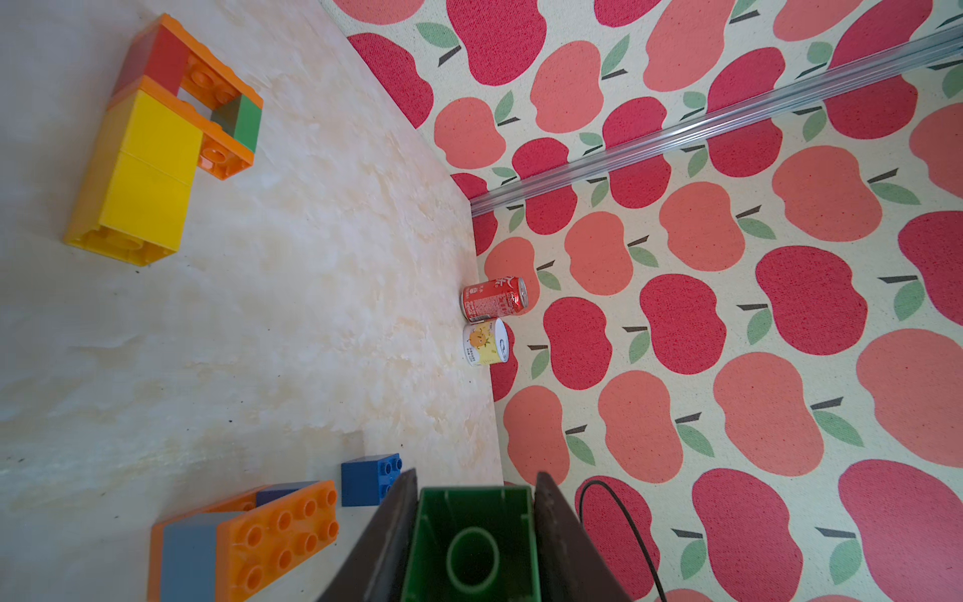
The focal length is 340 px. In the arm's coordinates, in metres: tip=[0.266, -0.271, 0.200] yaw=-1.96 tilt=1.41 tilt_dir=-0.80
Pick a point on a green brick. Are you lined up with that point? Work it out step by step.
Green brick: pixel (238, 116)
Where the gripper would land if it went straight down: (85, 518)
Error right in the picture ≈ -0.055 m (measured parallel to the ground, though from here the point appears right of the landing spot)
Error up in the picture ≈ 0.215 m
Picture right, in the arm's axes = (cos(yaw), sin(yaw)) = (cos(-1.96), sin(-1.96)) = (-0.379, -0.925)
Picture up, in the arm's axes = (-sin(yaw), cos(yaw)) = (0.925, -0.379)
Move = error right × picture right + error up × picture up = -0.055 × (-0.379, -0.925) + 0.215 × (0.925, -0.379) = (0.220, -0.031) m
Target = tip + move = (0.266, -0.271) + (0.220, -0.031) = (0.486, -0.302) m
Distance to move = √(0.220² + (-0.031)²) = 0.222 m
Lined up (within 0.02 m)? 0.222 ≥ 0.02, so no
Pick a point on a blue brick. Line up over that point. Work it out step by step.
Blue brick: pixel (369, 475)
Where the gripper would land if it went straight down: (85, 518)
Error right in the picture ≈ 0.150 m
Error up in the picture ≈ 0.042 m
Picture right, in the arm's axes = (cos(yaw), sin(yaw)) = (cos(-1.96), sin(-1.96)) = (-0.379, -0.925)
Picture up, in the arm's axes = (-sin(yaw), cos(yaw)) = (0.925, -0.379)
Move = error right × picture right + error up × picture up = 0.150 × (-0.379, -0.925) + 0.042 × (0.925, -0.379) = (-0.018, -0.155) m
Target = tip + move = (0.266, -0.271) + (-0.018, -0.155) = (0.248, -0.426) m
Distance to move = √((-0.018)² + (-0.155)²) = 0.156 m
Lined up before moving (within 0.02 m)? 0.156 ≥ 0.02, so no
